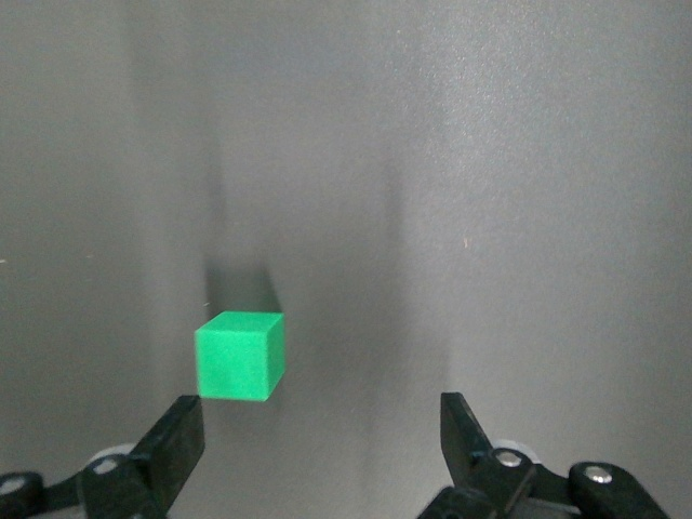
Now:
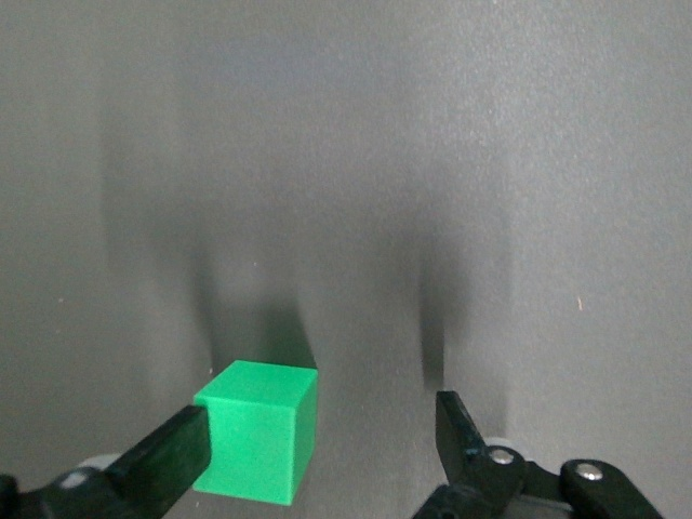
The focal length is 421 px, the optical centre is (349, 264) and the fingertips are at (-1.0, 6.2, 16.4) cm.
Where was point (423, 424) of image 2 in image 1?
[373, 356]
